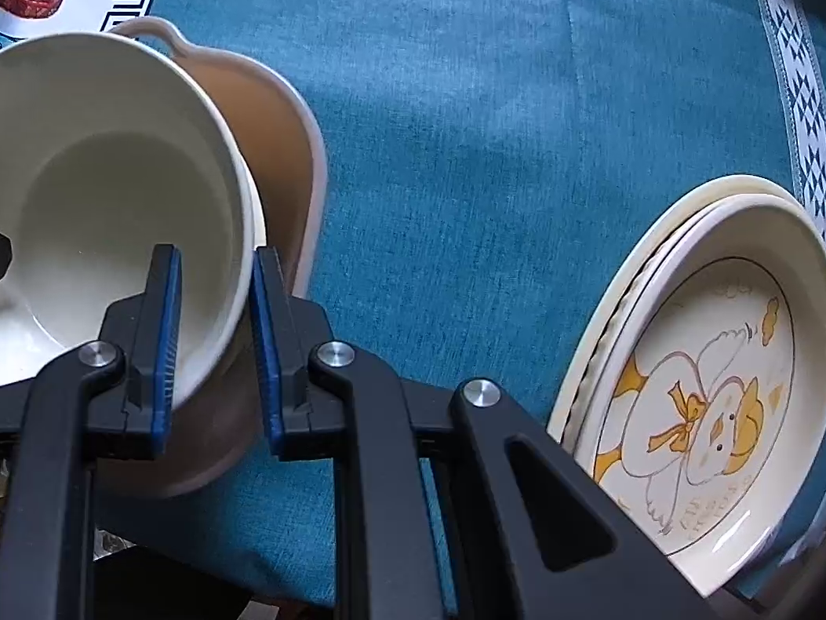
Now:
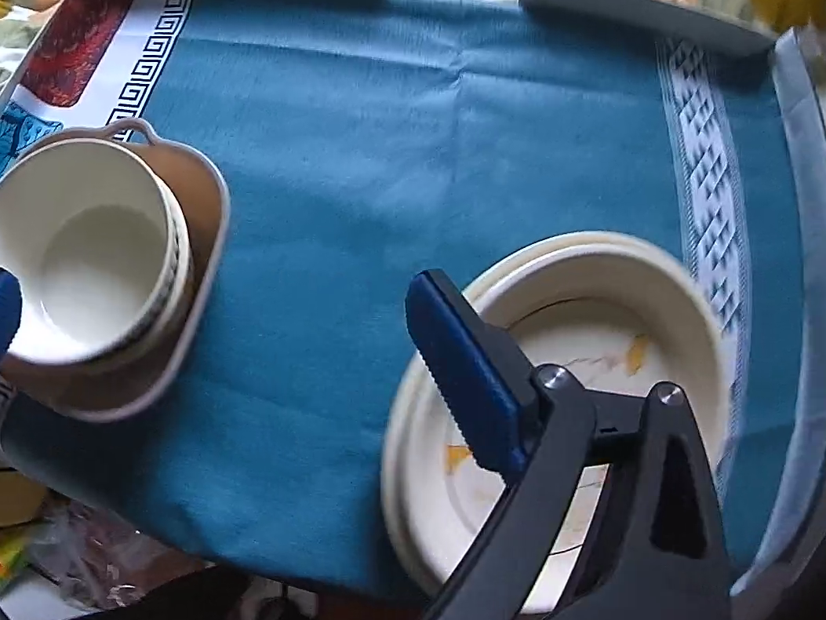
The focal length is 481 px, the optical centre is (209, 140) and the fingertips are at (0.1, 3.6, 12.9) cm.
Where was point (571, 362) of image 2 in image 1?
[719, 335]
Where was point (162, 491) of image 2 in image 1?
[231, 536]
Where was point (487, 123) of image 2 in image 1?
[601, 26]
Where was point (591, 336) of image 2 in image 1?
[735, 302]
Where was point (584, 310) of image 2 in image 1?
[734, 270]
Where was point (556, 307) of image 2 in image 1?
[710, 267]
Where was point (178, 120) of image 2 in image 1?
[199, 21]
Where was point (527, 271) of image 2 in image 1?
[709, 225]
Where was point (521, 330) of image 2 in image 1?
[677, 300]
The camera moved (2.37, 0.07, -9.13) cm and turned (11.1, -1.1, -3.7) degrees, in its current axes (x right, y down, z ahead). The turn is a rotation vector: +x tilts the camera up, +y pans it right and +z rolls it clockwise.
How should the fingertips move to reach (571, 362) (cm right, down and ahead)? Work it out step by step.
In image 1: (719, 335)
Lens distortion: too large to triangulate
Depth: about 16.2 cm
Right of the camera: about 17.2 cm
Down from the camera: about 10.6 cm
From the fingertips = (right, down, depth) - fingertips = (17.2, 10.6, 16.2) - (0.1, 3.6, 12.9) = (17.1, 7.0, 3.3) cm
Would the fingertips close on that exact spot? no
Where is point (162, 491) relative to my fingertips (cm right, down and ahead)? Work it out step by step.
In image 1: (231, 536)
Lens distortion: too large to triangulate
Depth: about 20.7 cm
Right of the camera: about -2.5 cm
Down from the camera: about 18.8 cm
From the fingertips = (right, down, depth) - fingertips = (-2.5, 18.8, 20.7) - (0.1, 3.6, 12.9) = (-2.6, 15.2, 7.8) cm
Would the fingertips close on that exact spot? no
